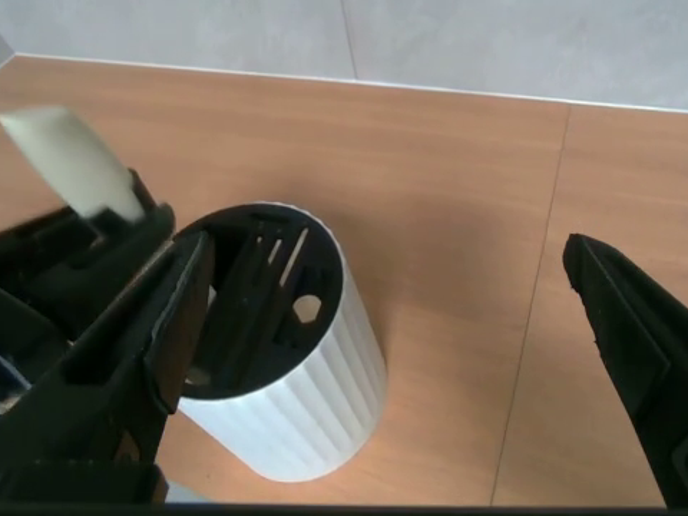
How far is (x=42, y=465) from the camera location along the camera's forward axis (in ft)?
0.20

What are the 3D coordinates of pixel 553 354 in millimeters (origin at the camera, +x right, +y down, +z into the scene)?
(193, 89, 425)

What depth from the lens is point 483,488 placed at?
0.38 metres

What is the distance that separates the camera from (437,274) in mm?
494

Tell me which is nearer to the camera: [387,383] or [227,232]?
[227,232]

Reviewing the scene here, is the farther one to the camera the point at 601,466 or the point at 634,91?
the point at 634,91

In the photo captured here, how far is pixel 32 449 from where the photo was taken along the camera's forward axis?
0.06 meters

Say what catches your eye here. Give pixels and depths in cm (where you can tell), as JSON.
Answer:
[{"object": "holder", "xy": [283, 380], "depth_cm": 26.5}, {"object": "cream handle", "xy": [60, 155]}]

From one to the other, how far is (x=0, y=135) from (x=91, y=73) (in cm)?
18.4

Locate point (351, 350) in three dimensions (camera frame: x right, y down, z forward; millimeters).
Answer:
(5, 61, 311)

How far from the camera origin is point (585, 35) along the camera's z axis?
20.59 inches

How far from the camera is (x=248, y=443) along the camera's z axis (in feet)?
1.03

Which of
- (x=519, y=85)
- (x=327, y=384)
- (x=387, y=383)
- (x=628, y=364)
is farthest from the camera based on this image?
(x=519, y=85)

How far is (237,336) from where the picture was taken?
0.932 feet

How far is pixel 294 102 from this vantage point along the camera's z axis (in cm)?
69.9

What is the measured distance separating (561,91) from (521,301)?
302mm

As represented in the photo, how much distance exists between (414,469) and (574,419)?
5.62 inches

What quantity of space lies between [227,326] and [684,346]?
248 mm
